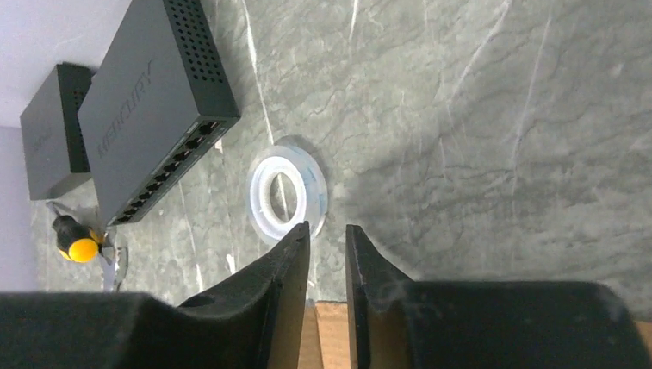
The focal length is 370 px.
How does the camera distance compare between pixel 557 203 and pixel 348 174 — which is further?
pixel 348 174

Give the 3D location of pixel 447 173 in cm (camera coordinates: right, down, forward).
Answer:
(4.3, -0.4, 13.1)

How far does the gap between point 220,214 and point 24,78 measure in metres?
0.298

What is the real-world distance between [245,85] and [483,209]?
140 mm

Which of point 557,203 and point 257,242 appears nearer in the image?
point 557,203

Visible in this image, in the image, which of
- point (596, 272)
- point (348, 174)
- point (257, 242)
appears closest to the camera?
point (596, 272)

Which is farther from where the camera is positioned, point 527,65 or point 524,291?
point 527,65

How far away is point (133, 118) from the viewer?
0.241 meters

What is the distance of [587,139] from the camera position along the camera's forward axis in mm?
103

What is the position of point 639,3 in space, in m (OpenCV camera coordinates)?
(0.082, -0.047, 0.094)

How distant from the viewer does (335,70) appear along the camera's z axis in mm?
162

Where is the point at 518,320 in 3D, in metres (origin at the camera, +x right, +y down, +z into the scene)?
(0.016, 0.012, 0.031)

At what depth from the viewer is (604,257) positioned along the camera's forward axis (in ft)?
0.334

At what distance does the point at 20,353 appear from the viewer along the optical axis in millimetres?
31

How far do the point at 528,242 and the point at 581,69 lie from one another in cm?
5.3

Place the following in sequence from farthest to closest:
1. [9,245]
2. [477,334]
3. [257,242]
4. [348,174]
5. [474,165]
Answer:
[9,245] > [257,242] > [348,174] > [474,165] > [477,334]

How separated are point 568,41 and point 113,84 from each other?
26.5 centimetres

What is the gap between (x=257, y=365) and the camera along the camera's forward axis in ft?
0.227

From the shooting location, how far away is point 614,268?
0.330ft

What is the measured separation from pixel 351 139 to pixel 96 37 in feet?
0.838

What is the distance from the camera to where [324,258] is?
0.570ft

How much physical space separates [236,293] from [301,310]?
0.057 meters

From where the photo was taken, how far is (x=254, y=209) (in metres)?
0.194
